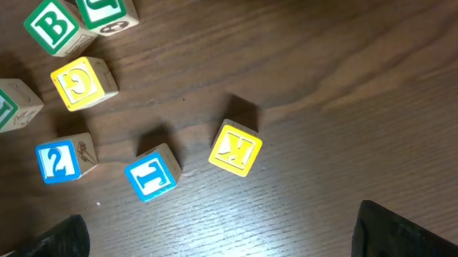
Camera-to-cube seen at column 5, row 105 range?
A) 12.6 inches
B) 3.4 inches
C) 5.2 inches
D) 8.1 inches
D) 8.1 inches
Can you see if the cube seen at column 5, row 105 is left of the fingertips?
A) No
B) Yes
B) Yes
Question for the scene: gripper goes 3 inches ahead in its facing direction — is the wooden block seen at column 54, row 27 still beyond it?
A) No
B) Yes
B) Yes
Distance from the end of the fingers to the yellow block seen at column 236, row 151, please.
A) 4.5 inches
B) 2.4 inches
A) 4.5 inches
How far left or right of the fingertips is the wooden block seen at column 54, row 27?
A) 4.3 inches right
B) 4.3 inches left
B) 4.3 inches left
